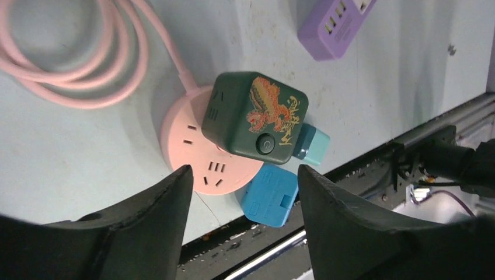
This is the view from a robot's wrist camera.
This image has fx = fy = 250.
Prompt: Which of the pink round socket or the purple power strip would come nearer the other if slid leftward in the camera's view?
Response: the purple power strip

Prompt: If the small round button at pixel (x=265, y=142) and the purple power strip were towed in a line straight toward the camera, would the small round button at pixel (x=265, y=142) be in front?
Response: yes

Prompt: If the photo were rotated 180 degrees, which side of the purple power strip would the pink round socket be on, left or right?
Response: right

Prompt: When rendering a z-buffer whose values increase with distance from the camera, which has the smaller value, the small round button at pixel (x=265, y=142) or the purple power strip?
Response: the small round button

